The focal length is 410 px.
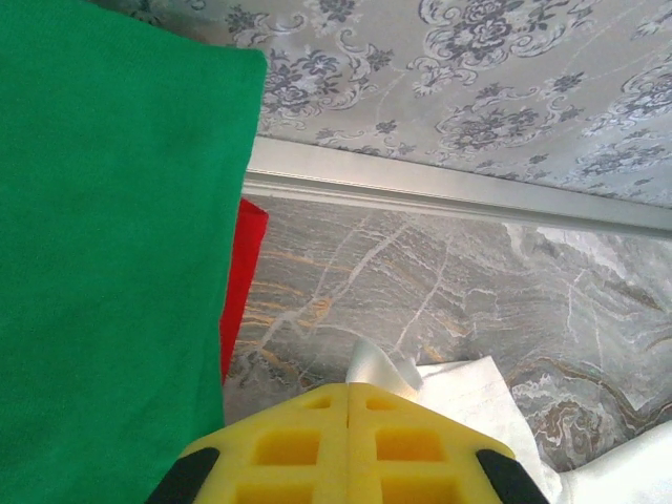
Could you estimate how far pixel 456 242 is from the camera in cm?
24.3

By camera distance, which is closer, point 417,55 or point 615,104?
point 417,55

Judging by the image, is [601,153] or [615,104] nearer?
[615,104]

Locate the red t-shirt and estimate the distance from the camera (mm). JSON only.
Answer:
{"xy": [244, 272], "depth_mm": 177}

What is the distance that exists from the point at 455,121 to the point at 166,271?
168 millimetres

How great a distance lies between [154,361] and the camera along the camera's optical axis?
4.32 inches

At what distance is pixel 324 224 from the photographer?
0.209m

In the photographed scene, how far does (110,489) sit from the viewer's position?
0.339ft

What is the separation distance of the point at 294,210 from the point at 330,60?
2.79 inches

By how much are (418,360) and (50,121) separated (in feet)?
0.600

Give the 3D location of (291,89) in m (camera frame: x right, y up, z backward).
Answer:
(-0.022, 0.073, -0.184)

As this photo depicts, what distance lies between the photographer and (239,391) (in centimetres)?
17.5

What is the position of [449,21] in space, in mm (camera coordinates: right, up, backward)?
(39, 84, -148)

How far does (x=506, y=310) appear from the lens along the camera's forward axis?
0.248 meters

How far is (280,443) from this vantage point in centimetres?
7.2

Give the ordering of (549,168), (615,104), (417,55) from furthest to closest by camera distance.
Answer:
(549,168)
(615,104)
(417,55)

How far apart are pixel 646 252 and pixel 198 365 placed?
0.352 metres

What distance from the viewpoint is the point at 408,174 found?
0.861 feet
